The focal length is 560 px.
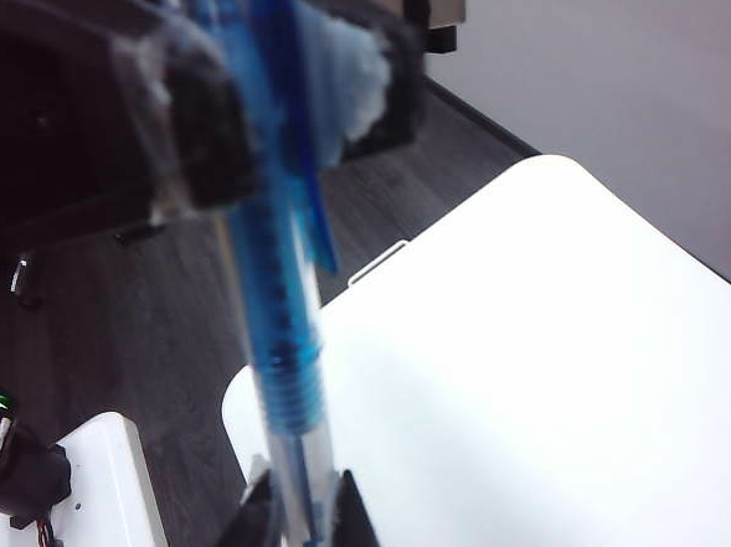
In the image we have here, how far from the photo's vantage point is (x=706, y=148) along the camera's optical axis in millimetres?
963

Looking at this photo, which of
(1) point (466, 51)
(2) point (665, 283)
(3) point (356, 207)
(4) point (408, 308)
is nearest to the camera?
(2) point (665, 283)

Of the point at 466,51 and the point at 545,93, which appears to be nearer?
the point at 545,93

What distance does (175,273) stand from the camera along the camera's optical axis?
194.7 cm

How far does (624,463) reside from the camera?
0.437 m

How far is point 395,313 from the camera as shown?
0.595 metres

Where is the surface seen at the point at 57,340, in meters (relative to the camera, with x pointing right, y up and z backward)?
(-1.067, -0.232, -1.962)

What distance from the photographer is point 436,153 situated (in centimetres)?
182.6

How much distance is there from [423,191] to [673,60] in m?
0.912

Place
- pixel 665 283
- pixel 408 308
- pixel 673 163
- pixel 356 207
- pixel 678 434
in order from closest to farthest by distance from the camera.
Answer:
1. pixel 678 434
2. pixel 665 283
3. pixel 408 308
4. pixel 673 163
5. pixel 356 207

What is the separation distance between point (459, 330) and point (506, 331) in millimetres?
46

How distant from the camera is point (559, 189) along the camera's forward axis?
2.018 ft

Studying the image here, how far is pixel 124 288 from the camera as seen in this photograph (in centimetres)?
199.7

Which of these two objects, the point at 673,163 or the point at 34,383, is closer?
the point at 673,163

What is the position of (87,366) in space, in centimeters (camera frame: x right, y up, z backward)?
(-89.9, -30.1, -183.2)

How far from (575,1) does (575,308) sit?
0.732 metres

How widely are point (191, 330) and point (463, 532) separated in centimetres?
144.7

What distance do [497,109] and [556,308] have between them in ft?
3.909

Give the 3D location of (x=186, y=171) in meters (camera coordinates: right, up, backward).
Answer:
(-0.022, 0.012, -0.069)

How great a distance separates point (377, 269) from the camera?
63.9 cm

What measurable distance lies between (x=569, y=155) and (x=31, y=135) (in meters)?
1.457

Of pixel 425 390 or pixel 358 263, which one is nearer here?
pixel 425 390

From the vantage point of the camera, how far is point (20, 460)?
0.485 m
